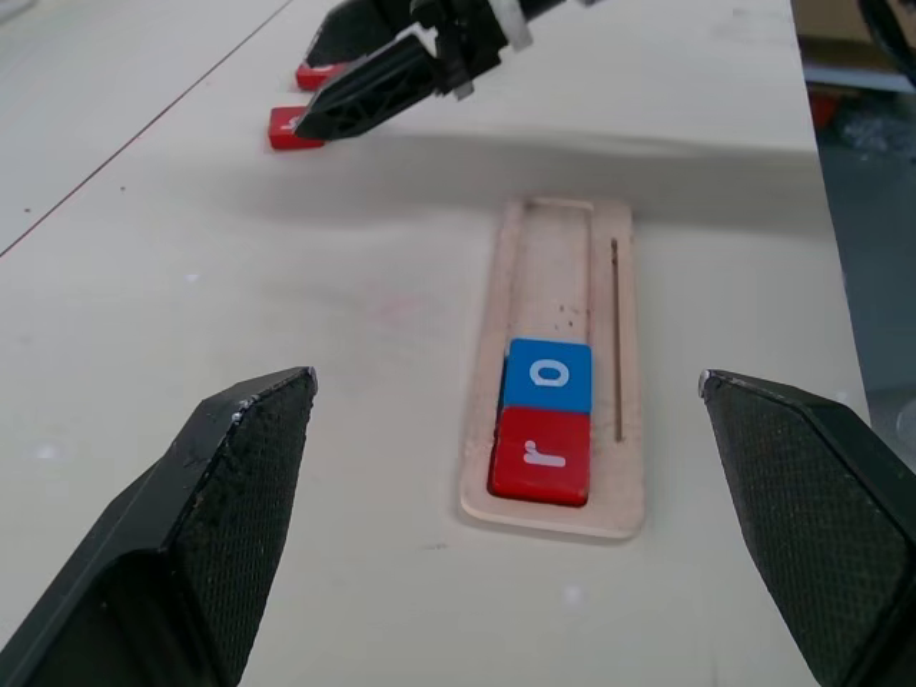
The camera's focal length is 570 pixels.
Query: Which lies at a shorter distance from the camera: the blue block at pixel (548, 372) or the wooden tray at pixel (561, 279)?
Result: blue block
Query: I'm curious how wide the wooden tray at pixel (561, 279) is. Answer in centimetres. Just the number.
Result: 5.9
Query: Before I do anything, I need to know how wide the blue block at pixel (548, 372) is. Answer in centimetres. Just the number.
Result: 3.0
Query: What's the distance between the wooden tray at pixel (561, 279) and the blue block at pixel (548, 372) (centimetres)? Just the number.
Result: 5.5
